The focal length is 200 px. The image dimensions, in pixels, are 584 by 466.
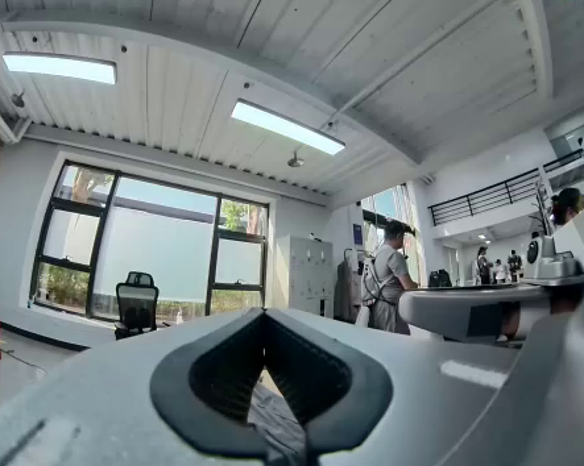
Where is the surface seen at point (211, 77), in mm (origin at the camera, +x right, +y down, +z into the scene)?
(-671, -1380, 1344)

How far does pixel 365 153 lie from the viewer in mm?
2573

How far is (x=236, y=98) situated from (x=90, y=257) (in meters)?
2.793

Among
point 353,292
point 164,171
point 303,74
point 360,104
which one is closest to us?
point 303,74

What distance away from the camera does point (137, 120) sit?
1.687m

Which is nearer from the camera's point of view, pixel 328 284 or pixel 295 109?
pixel 295 109

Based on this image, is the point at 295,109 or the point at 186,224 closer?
the point at 295,109

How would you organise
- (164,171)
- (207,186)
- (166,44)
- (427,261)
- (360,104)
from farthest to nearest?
(427,261) > (207,186) > (164,171) > (360,104) > (166,44)

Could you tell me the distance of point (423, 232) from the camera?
264.62 inches

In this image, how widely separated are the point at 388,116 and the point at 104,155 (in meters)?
3.657

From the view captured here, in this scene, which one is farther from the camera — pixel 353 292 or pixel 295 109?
pixel 353 292

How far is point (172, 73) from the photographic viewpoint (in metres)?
1.220

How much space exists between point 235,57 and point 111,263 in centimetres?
288.3

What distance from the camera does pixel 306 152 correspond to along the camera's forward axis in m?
2.573

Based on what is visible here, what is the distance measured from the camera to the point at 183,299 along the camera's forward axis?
257.2cm

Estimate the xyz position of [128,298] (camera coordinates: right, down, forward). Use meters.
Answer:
(-1.728, 0.763, 1.690)

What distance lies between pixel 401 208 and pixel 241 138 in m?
6.169

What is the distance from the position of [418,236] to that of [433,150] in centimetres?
516.1

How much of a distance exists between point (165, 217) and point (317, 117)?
2500 millimetres

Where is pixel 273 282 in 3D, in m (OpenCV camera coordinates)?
(-0.271, 0.761, 3.021)

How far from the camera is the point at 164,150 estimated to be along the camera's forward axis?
231.0 centimetres

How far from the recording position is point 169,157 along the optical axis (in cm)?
234.5

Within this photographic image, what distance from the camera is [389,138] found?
2063 millimetres
